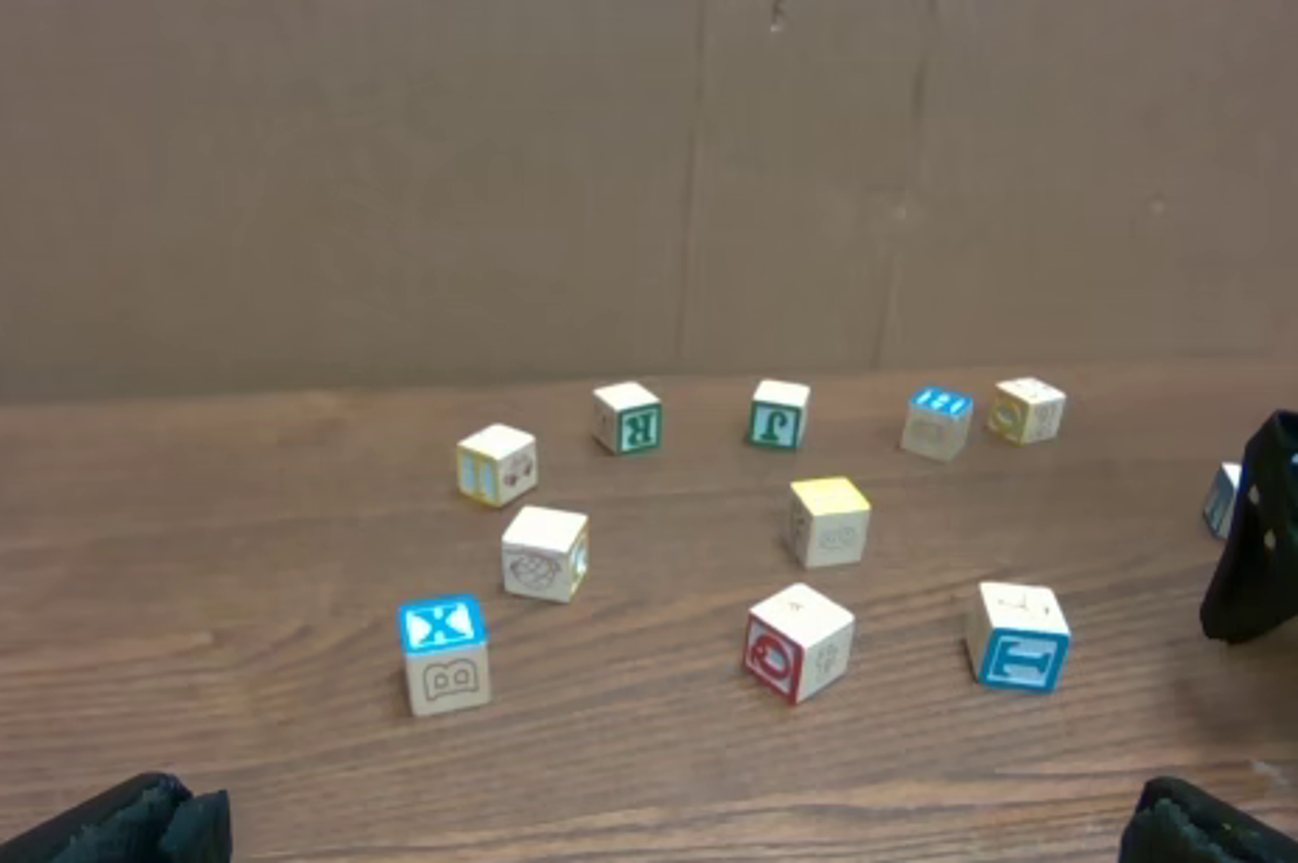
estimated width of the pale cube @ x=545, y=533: 36 mm
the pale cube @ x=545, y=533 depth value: 395 mm
